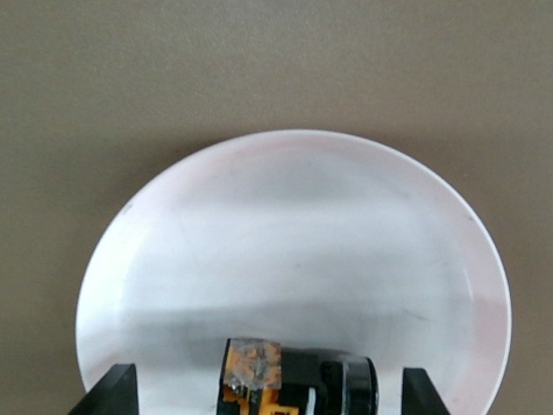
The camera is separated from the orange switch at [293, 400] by 18.1 cm.
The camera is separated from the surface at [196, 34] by 18.1 cm.
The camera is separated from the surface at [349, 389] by 18.6 cm.
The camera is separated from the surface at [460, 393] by 20.7 cm.
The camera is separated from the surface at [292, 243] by 19.9 cm.
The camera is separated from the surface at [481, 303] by 19.5 cm.
